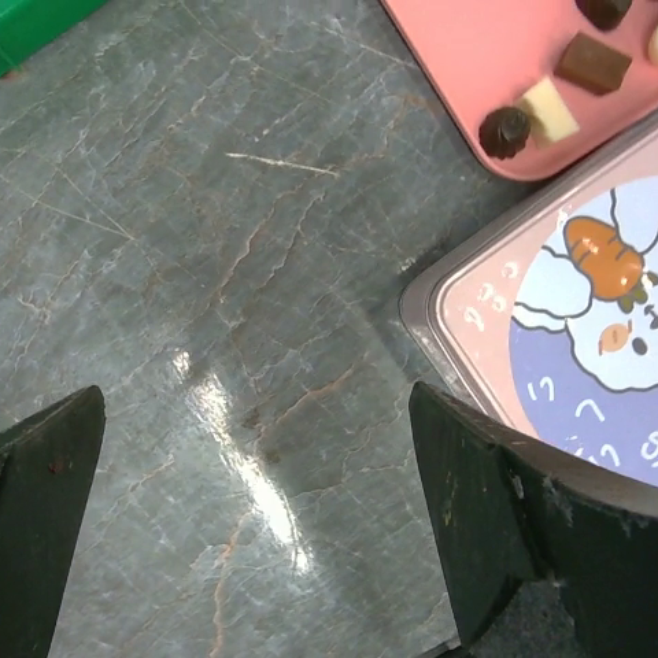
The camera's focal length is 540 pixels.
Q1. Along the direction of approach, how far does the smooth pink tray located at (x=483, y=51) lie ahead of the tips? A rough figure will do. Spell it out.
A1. Twenty-five centimetres

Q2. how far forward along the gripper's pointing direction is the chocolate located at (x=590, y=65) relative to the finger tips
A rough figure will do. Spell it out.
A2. Twenty-three centimetres

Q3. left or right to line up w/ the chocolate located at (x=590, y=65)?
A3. Right

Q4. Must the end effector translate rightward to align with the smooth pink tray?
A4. Yes

